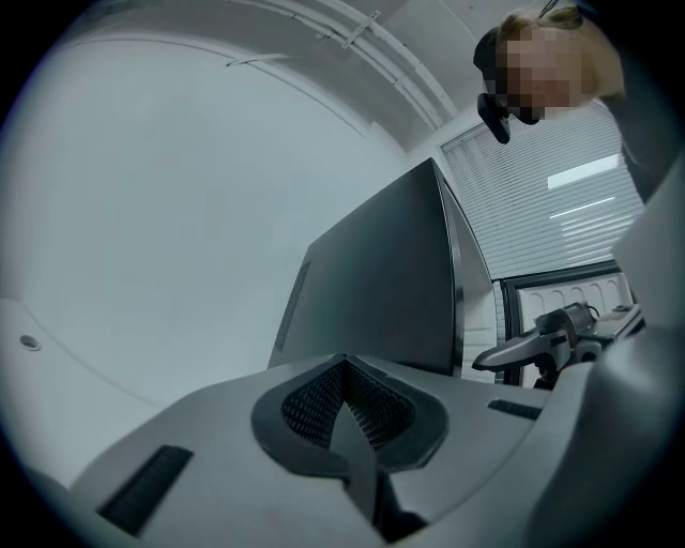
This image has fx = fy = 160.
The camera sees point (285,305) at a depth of 36.4 cm.
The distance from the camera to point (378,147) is 90.5 cm.
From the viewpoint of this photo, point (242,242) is 33.9 cm away.
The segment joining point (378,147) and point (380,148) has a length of 2.1 cm.
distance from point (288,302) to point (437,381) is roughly 34.0 cm
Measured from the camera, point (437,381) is 6.4 cm away.
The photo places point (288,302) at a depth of 35.8 cm.
